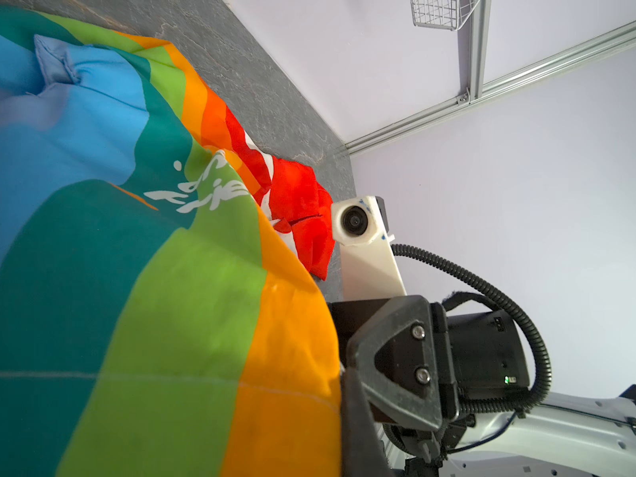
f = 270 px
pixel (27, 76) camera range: 0.164 metres.
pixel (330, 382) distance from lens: 0.079 metres.
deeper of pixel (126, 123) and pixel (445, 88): Pixel (445, 88).
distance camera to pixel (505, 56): 0.634 metres.
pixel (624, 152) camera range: 0.599 metres.
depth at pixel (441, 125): 0.793 metres.
